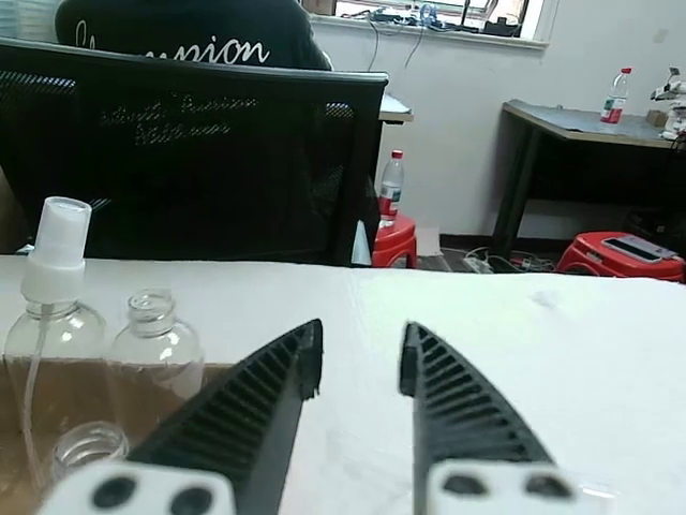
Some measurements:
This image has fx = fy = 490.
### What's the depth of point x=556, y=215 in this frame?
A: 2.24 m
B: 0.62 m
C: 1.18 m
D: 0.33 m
A

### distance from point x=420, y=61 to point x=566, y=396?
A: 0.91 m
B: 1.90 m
B

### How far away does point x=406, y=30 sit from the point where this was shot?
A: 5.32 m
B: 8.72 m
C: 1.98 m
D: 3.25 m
C

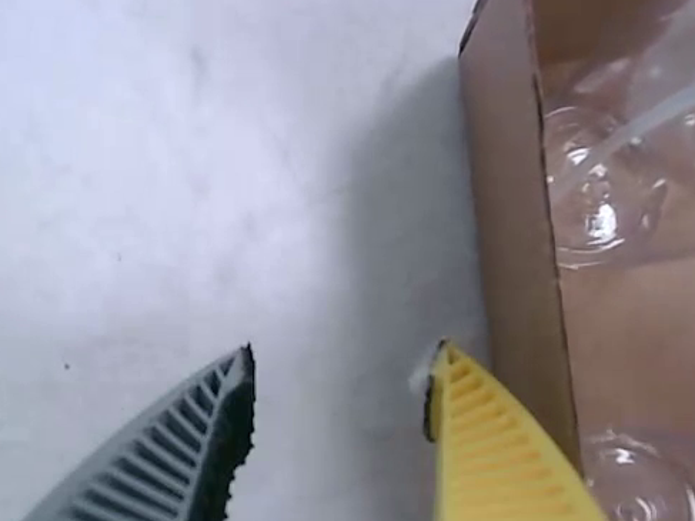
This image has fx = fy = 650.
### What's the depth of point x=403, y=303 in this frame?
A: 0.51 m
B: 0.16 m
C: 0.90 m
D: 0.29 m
B

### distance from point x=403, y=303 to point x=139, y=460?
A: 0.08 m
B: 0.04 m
A

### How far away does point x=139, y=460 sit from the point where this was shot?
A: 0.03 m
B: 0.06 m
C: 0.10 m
C

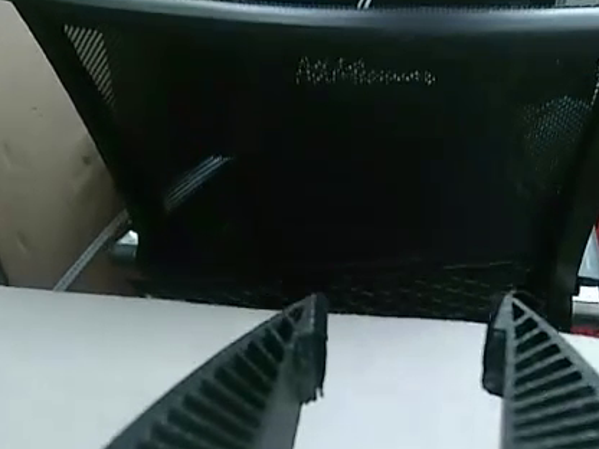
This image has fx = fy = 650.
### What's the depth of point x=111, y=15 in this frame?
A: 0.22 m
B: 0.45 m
B

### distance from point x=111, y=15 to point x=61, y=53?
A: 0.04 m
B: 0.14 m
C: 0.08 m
C

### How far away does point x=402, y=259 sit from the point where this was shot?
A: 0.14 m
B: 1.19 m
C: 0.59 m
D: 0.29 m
C

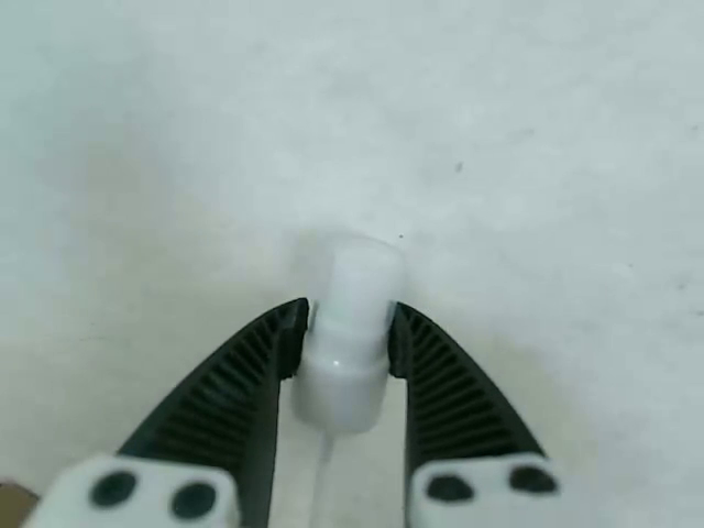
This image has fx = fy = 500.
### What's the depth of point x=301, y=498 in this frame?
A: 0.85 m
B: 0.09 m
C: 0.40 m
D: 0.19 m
D

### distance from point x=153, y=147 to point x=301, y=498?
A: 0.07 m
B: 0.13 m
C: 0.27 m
B

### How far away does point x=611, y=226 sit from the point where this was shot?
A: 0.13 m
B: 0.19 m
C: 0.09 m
A

